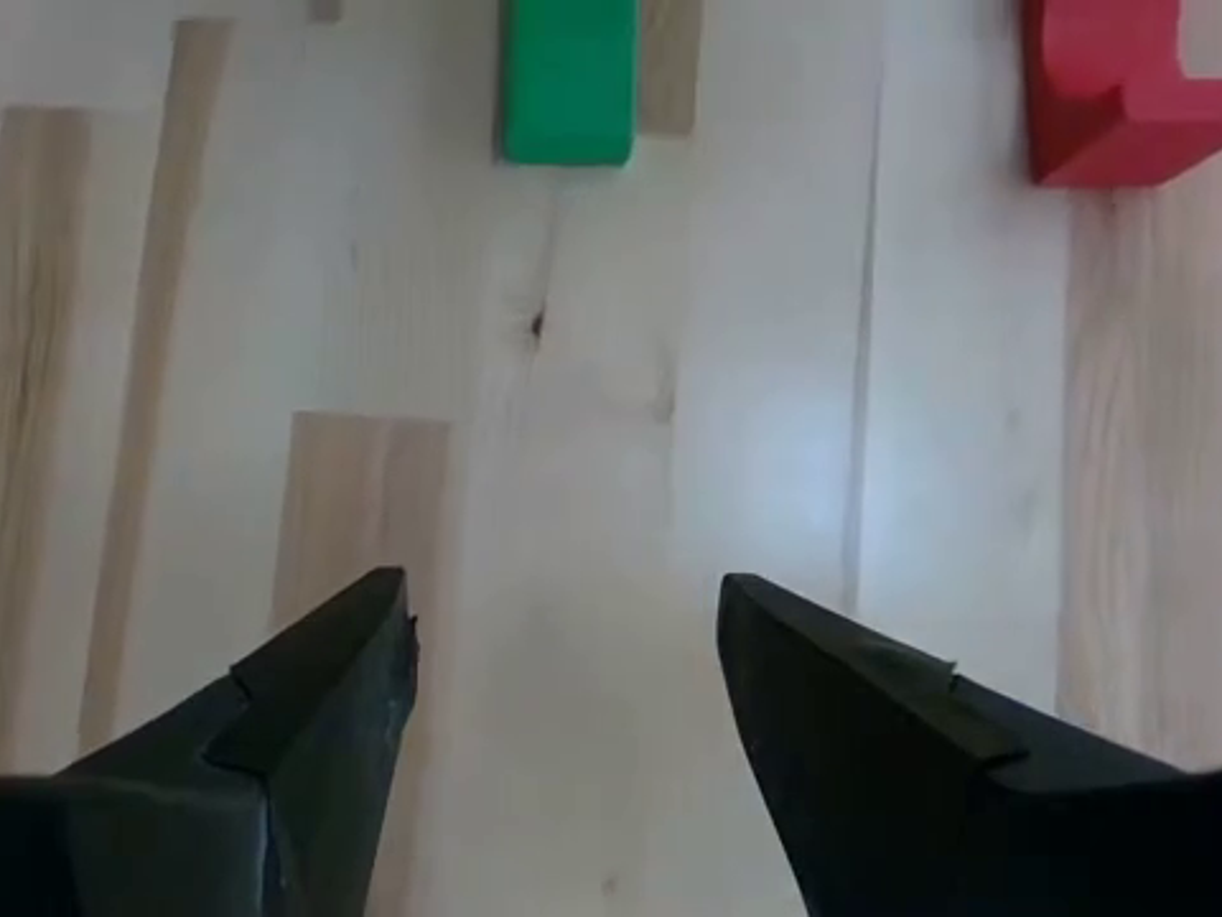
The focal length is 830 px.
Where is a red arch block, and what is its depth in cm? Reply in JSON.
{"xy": [1129, 90], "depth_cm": 16.2}
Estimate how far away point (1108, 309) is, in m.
0.186
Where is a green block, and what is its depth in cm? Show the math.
Location: (568, 80)
Opposite edges: (497, 80), (636, 85)
Span in the image = √((636 − 497)² + (85 − 80)²) = 139 px
Real span ≈ 3.2 cm
Depth = focal length × real span / span in the image = 830 × 3.2 / 139 = 19.1 cm
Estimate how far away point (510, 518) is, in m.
0.191
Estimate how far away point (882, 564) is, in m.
0.184
